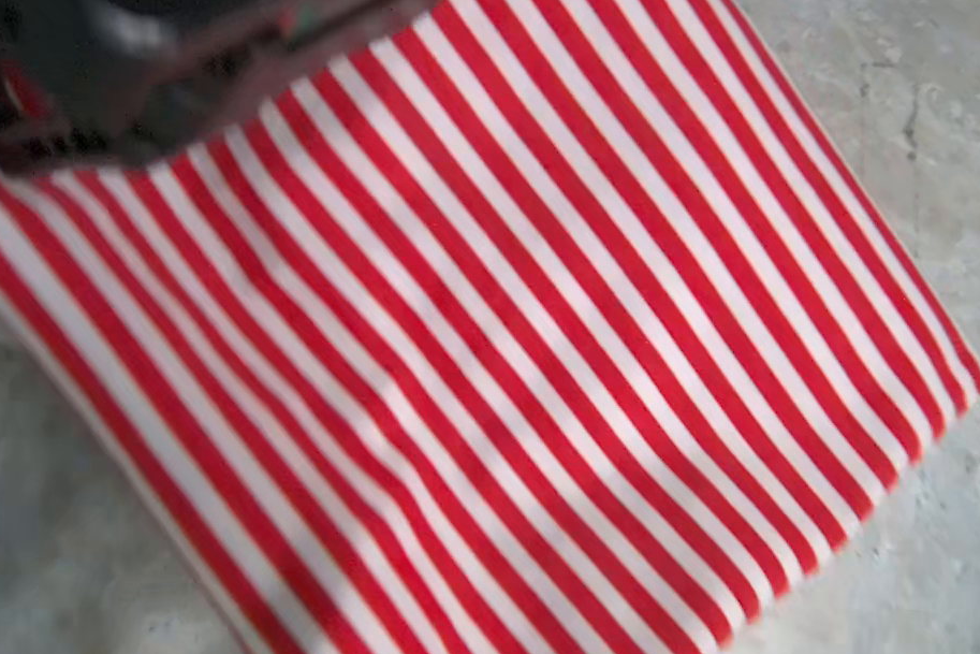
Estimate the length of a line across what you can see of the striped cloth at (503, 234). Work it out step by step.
Actual size: about 20.0 cm
Edges: (137, 491), (765, 51)
Apparent size = sqrt((765 - 137)^2 + (491 - 51)^2) = 767 px
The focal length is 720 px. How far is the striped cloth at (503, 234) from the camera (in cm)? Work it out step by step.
Distance = focal length * actual size / apparent size = 720 * 20.0 / 767 = 18.8 cm
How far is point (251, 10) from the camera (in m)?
0.075
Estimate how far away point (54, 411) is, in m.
0.175
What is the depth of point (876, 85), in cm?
21.9
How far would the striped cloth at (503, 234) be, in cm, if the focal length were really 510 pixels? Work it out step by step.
Distance = focal length * actual size / apparent size = 510 * 20.0 / 767 = 13.3 cm
